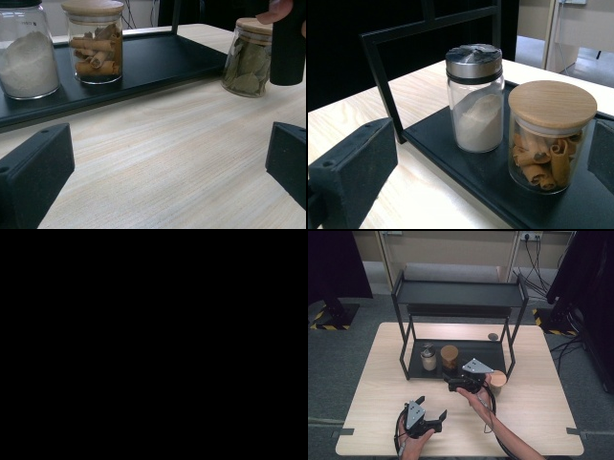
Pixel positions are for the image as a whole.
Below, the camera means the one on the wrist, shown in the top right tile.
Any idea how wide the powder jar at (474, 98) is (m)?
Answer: 0.053 metres
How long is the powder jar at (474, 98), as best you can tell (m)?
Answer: 0.111 metres
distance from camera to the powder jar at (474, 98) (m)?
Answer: 0.190 metres
